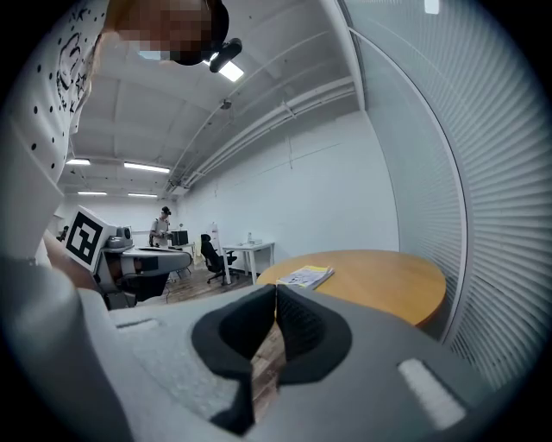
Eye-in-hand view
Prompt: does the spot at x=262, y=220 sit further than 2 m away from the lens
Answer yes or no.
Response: yes

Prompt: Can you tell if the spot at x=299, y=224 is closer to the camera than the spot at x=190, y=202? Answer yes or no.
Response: yes

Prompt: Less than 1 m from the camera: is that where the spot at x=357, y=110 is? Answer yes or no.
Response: no

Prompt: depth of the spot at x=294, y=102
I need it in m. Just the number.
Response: 1.52

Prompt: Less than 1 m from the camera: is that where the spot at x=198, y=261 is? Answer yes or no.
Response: no

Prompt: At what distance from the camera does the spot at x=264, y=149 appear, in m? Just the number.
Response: 2.63

